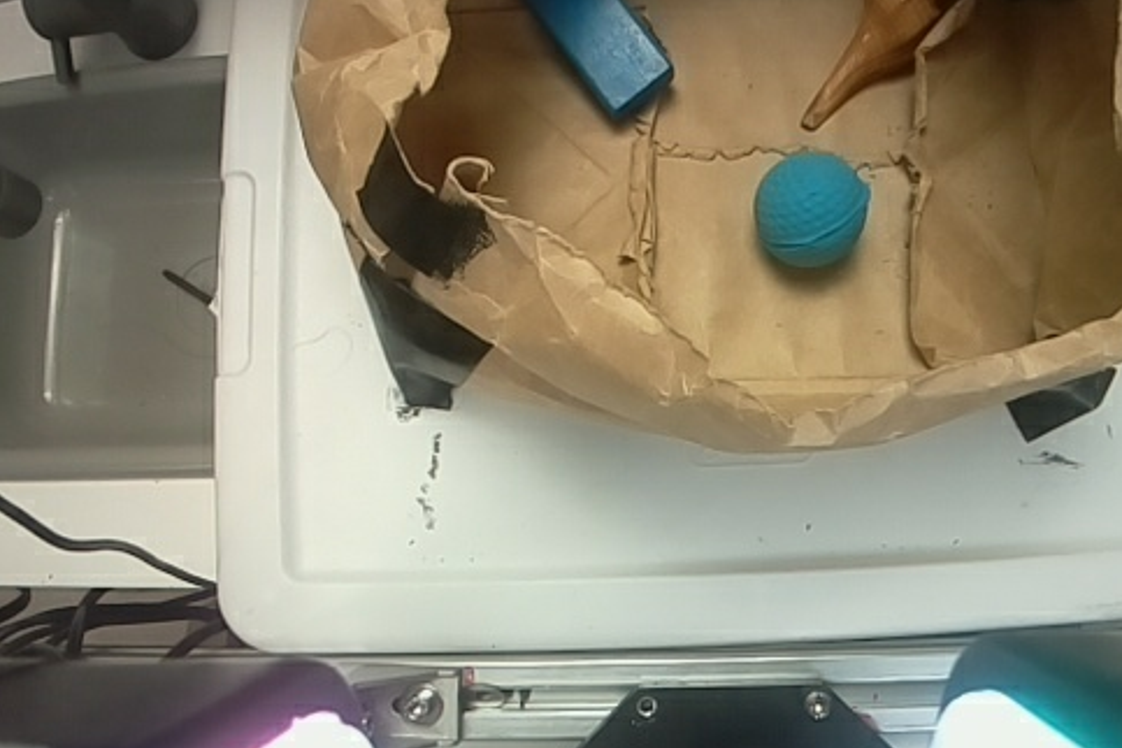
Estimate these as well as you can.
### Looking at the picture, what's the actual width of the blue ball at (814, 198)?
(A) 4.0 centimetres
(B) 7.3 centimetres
(A) 4.0 centimetres

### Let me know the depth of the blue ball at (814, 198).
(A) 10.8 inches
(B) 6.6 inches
(A) 10.8 inches

